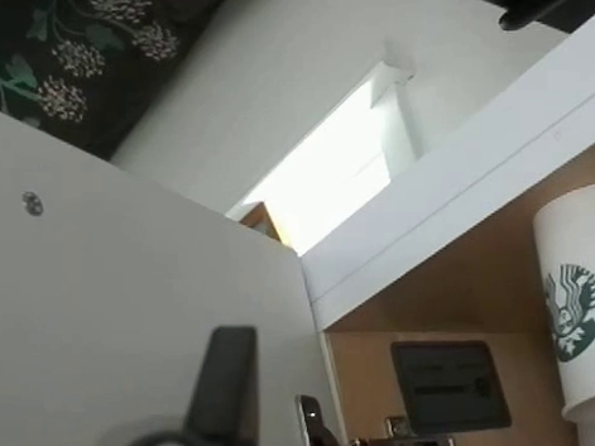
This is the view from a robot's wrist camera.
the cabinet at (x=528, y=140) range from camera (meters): 0.412
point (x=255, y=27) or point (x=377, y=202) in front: point (x=377, y=202)
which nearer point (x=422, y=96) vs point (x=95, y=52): point (x=422, y=96)
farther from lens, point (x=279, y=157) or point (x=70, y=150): point (x=279, y=157)
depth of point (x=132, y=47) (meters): 1.368
